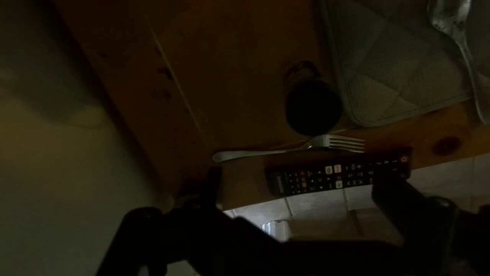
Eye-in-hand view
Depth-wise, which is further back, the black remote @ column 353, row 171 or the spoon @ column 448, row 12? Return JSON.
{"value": "black remote"}

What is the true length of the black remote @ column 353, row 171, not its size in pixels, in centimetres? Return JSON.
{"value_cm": 16.6}

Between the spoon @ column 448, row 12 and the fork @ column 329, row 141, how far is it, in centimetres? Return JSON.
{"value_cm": 16.2}

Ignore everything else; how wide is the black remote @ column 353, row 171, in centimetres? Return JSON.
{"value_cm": 3.7}

